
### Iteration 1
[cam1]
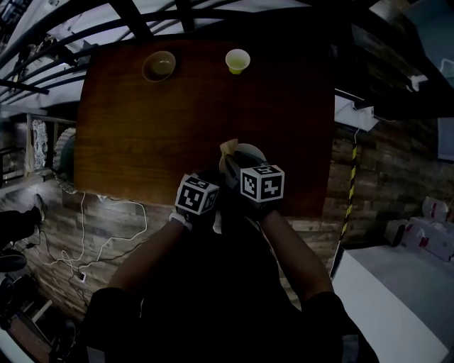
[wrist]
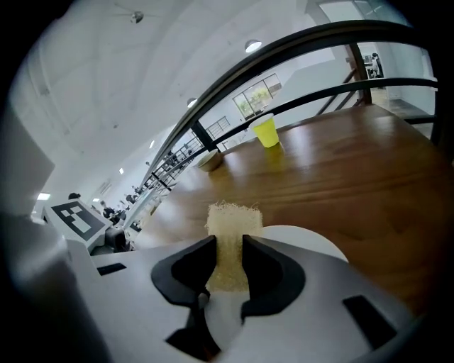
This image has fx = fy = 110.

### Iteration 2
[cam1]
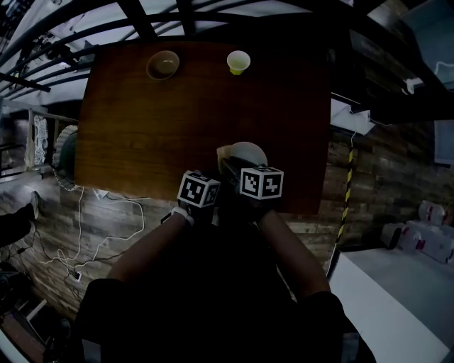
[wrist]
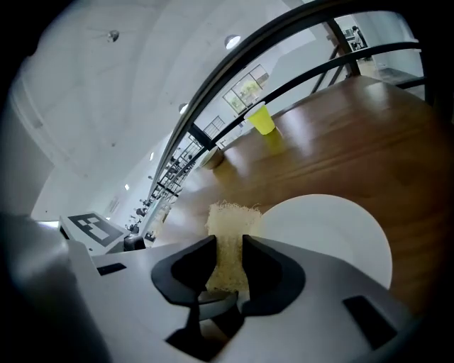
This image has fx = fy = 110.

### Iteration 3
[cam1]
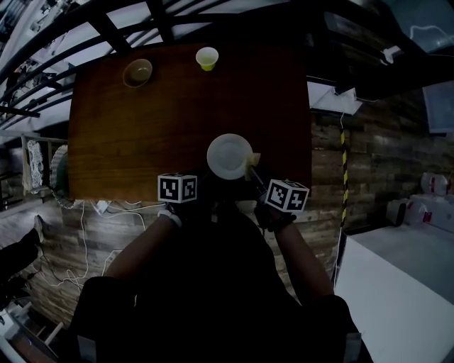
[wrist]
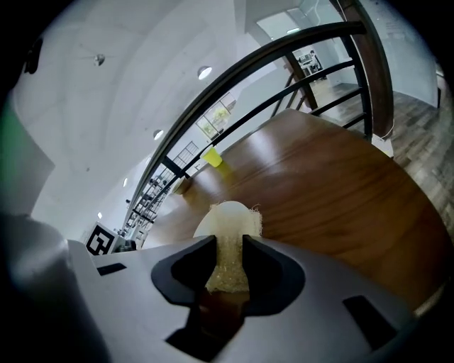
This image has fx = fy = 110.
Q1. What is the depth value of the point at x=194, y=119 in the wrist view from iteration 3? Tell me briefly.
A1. Roughly 0.528 m from the viewpoint.

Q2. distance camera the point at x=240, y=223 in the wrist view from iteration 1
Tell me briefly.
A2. 0.109 m from the camera.

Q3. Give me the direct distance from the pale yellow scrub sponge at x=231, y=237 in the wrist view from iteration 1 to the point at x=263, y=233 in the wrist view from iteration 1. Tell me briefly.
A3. That's roughly 0.051 m.

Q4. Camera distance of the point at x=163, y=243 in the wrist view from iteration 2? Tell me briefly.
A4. 0.366 m or so.

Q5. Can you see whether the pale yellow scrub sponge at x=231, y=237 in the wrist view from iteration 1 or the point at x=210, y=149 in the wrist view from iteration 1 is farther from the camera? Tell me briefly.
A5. Probably the point at x=210, y=149 in the wrist view from iteration 1.

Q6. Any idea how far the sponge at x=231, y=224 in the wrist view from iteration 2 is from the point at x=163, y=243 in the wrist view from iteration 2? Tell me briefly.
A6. Just about 0.423 m.

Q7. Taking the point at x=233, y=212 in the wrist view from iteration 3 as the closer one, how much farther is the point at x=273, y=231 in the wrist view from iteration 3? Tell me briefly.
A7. Just about 0.021 m.

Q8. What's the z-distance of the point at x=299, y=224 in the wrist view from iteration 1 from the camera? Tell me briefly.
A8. 0.111 m from the camera.

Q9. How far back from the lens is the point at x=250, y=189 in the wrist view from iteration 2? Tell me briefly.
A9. About 0.205 m.

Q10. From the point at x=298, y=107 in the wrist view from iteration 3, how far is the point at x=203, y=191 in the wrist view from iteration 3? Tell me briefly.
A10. Looks like 2.259 m.

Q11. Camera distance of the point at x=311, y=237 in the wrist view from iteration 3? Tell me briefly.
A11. That's 0.097 m.

